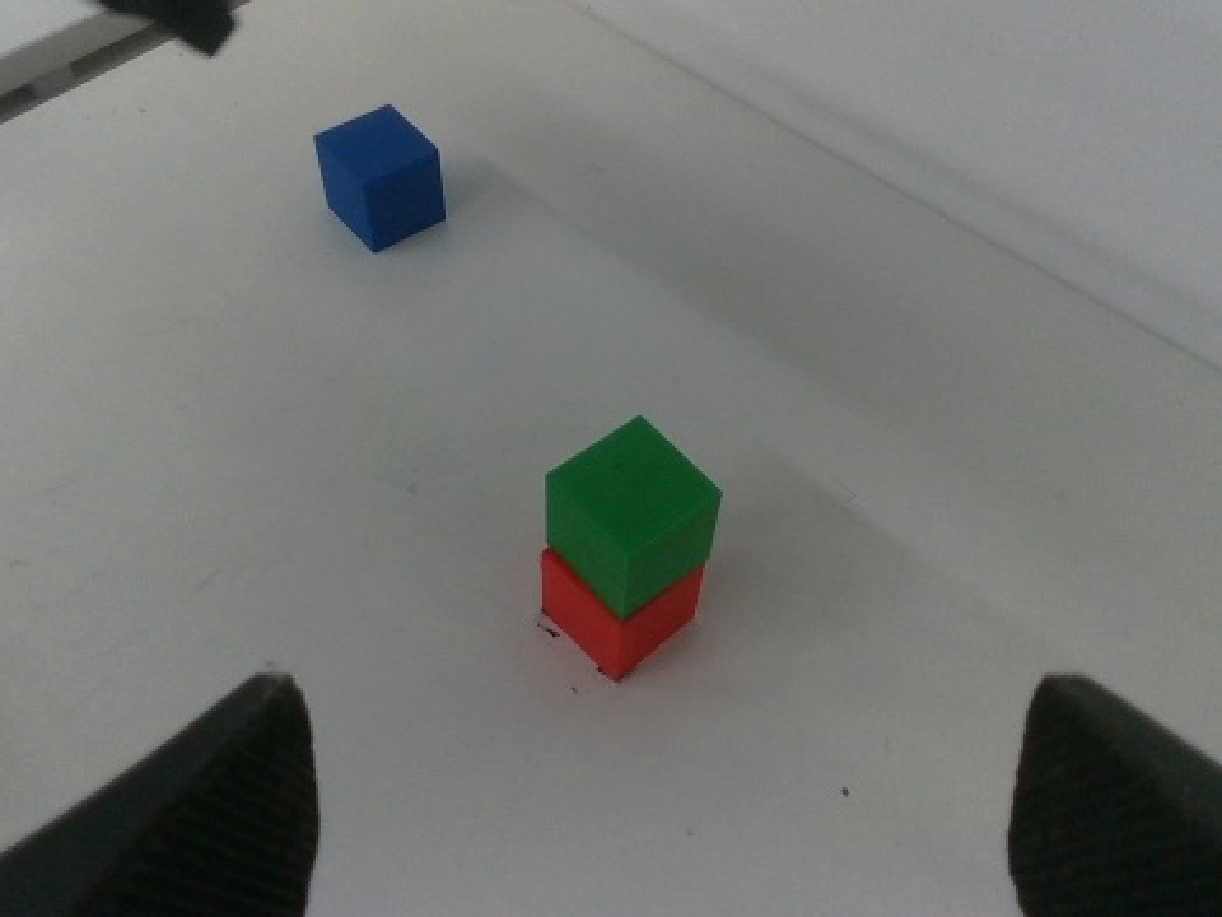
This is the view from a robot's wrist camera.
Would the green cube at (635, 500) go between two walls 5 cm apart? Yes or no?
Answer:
no
